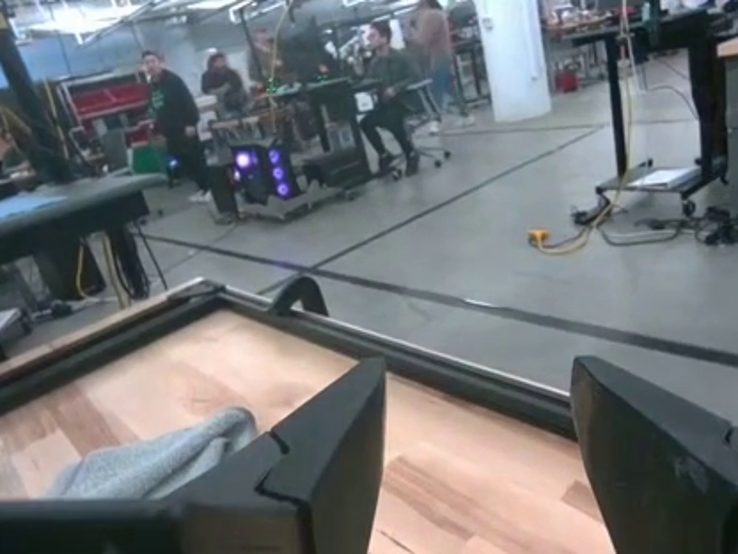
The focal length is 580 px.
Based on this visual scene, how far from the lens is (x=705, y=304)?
208.3cm

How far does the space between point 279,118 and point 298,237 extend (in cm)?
128.1

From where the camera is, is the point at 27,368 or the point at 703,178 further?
the point at 703,178

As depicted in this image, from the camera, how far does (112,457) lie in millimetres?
465

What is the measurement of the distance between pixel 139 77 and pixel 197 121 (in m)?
0.651

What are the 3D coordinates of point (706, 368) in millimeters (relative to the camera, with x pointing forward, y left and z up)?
(1737, -1081, -292)

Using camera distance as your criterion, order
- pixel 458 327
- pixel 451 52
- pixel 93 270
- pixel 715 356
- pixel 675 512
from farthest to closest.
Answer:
1. pixel 451 52
2. pixel 93 270
3. pixel 458 327
4. pixel 715 356
5. pixel 675 512

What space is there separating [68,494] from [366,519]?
0.431 m

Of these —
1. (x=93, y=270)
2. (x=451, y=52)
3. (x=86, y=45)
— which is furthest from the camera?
(x=451, y=52)

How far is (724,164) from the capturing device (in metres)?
2.958

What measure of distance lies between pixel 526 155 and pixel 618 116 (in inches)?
59.63

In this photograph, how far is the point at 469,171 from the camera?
4801 millimetres

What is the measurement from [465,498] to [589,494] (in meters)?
0.075

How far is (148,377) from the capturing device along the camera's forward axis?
2.113 feet

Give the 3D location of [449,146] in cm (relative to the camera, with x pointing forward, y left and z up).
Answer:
(571.5, -82.0, 130.6)

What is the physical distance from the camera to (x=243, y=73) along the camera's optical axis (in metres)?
5.262

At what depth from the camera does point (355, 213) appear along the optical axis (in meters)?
4.510

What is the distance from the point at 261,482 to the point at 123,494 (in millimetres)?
411

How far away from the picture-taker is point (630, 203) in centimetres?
328.6

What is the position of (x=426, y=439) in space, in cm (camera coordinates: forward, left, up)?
(41.7, -4.3, -11.8)

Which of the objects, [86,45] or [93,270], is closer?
[93,270]

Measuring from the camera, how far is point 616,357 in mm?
1918

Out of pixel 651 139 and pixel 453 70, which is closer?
pixel 651 139
